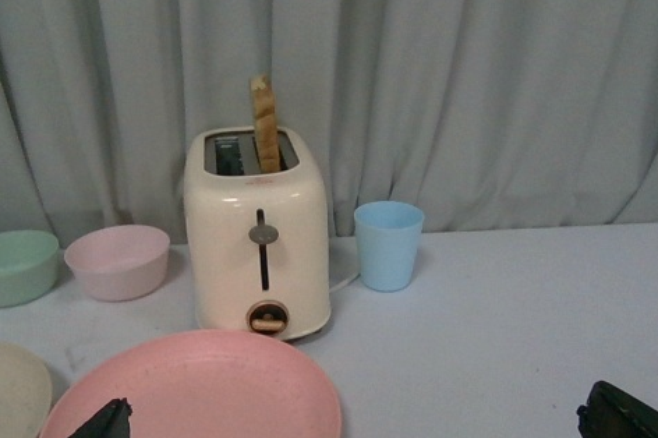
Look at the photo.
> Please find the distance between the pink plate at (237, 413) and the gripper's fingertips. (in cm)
38.4
